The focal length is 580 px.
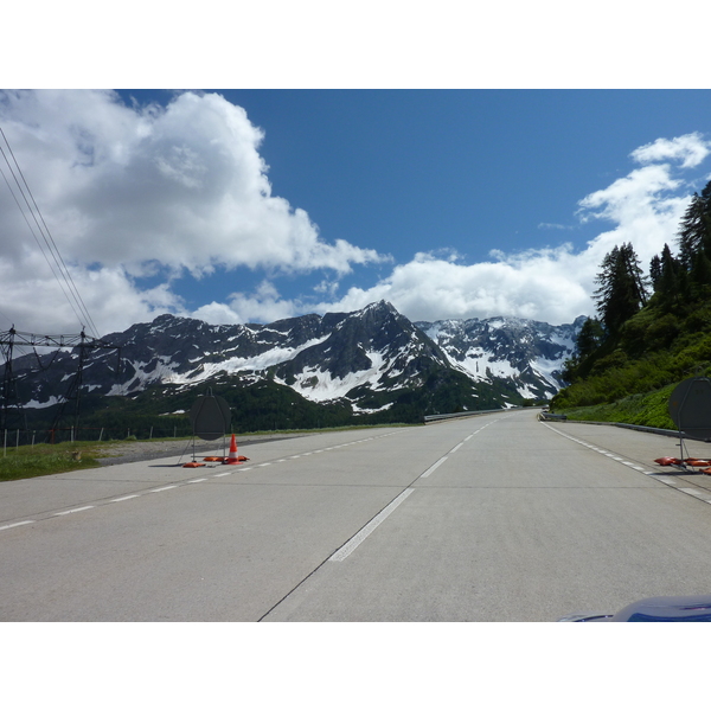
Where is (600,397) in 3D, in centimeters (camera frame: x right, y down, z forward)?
(2418, 416, 5750)

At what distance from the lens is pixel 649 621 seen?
277 centimetres

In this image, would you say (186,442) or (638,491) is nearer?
(638,491)

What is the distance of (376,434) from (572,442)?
12420 mm

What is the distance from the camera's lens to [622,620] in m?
2.88

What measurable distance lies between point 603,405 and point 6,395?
179ft

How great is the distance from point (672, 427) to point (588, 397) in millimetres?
38931

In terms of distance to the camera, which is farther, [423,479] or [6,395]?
[6,395]

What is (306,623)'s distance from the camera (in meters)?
3.82

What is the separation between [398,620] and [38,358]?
2567 inches

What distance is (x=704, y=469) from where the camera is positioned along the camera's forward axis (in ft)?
40.8

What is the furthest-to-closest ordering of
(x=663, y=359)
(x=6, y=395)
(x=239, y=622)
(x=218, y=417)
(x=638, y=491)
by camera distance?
(x=6, y=395), (x=663, y=359), (x=218, y=417), (x=638, y=491), (x=239, y=622)

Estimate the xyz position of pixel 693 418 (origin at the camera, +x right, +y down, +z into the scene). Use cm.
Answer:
(711, 133, 1223)

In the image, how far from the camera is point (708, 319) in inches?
1970

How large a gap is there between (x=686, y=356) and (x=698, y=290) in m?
31.0

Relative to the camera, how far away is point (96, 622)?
3887 millimetres

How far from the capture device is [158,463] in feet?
54.0

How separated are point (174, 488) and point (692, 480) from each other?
9859 mm

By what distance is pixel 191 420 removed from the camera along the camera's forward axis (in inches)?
627

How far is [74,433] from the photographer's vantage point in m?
42.6

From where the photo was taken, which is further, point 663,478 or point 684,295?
point 684,295

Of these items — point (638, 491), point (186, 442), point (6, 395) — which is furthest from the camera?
point (6, 395)

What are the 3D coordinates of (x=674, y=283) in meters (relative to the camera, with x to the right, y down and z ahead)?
(38.42, -8.63, 70.00)
